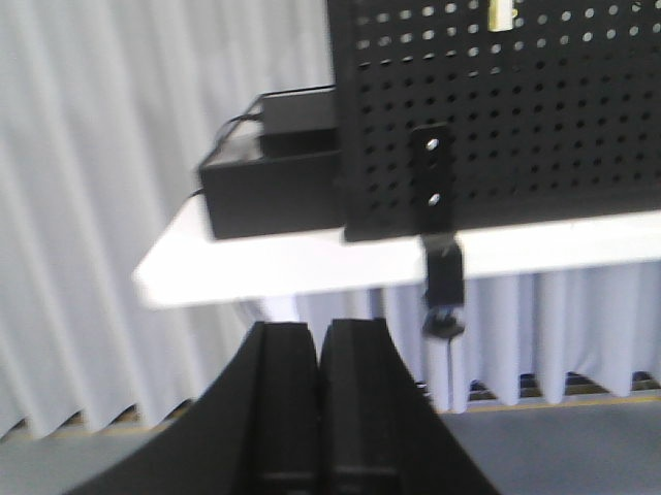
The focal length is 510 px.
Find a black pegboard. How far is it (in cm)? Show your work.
Location: (547, 103)
Edges: (494, 33), (494, 224)
Apparent span = 224 − 33 = 191 px
Actual span ≈ 14.9 cm
Distance from the camera = focal length × actual span ÷ apparent span = 510 × 14.9 ÷ 191 = 39.8 cm
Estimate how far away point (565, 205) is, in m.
0.421
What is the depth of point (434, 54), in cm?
38.3
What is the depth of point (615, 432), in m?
1.207
